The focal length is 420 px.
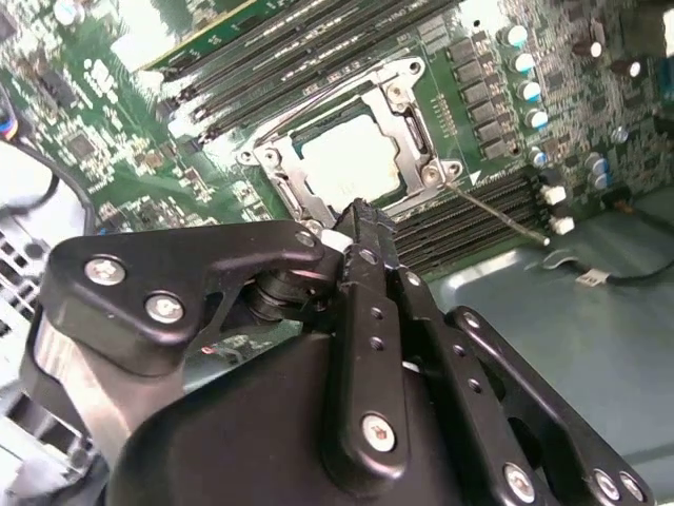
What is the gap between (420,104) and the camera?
204 millimetres

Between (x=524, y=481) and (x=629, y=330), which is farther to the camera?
(x=629, y=330)

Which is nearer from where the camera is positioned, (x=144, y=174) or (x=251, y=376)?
(x=251, y=376)

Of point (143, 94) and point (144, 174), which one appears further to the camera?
point (144, 174)

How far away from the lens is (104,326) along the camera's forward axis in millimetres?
64

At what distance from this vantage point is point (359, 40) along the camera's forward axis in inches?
7.41

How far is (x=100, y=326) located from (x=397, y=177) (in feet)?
0.569

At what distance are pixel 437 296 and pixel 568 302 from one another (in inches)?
2.72

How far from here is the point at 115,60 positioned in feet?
0.637

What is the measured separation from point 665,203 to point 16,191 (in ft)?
1.179

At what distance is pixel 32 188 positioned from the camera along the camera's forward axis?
24.0cm

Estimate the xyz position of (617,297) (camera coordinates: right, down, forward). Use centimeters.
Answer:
(13.1, 2.2, 19.2)

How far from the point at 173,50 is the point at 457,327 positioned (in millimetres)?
148

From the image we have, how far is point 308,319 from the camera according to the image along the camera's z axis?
112 mm

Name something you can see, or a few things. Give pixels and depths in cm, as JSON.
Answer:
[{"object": "cpu cover", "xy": [409, 119], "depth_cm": 20.2}, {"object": "thin metal locking lever", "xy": [496, 210], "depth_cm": 23.0}]

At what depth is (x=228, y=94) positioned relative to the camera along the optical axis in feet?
0.653

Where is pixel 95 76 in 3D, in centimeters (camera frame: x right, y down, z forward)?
(-11.5, -8.4, 19.8)

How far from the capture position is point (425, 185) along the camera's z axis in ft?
0.719
